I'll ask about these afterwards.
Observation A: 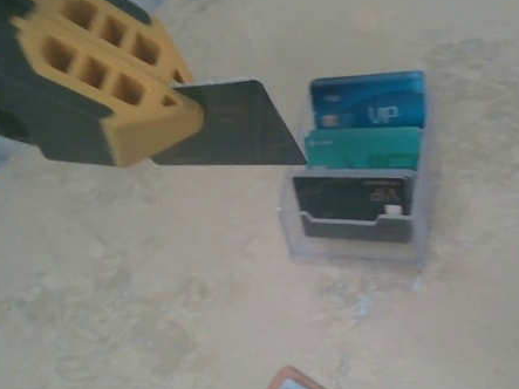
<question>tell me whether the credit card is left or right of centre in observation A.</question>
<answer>right</answer>
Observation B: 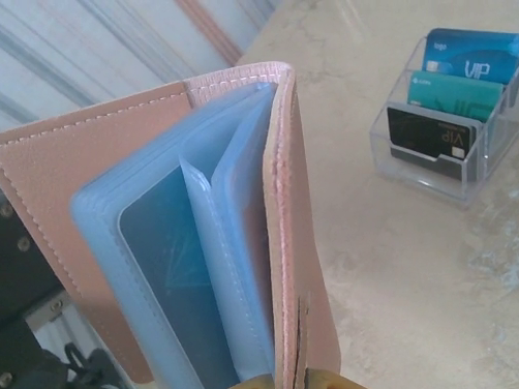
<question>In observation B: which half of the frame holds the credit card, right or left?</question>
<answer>right</answer>
